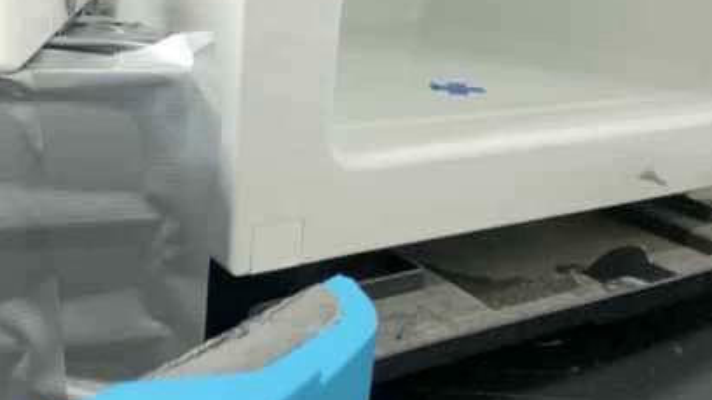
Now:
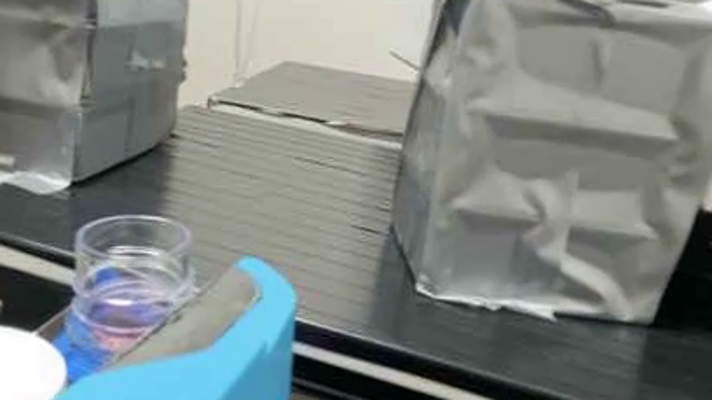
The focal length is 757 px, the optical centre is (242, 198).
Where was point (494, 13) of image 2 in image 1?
out of view
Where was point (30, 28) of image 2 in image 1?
out of view
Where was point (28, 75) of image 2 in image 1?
out of view
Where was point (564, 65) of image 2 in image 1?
out of view
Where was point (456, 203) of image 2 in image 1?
out of view
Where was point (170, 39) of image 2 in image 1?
out of view
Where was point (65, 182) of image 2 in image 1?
out of view
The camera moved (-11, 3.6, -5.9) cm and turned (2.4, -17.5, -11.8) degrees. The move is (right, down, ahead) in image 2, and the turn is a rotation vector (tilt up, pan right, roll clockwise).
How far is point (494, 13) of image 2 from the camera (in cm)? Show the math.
Same point in image 1: out of view, so can't triangulate
Estimated depth ≈ 25.4 cm
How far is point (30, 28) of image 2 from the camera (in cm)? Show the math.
Same point in image 1: out of view, so can't triangulate
Estimated depth ≈ 33.7 cm
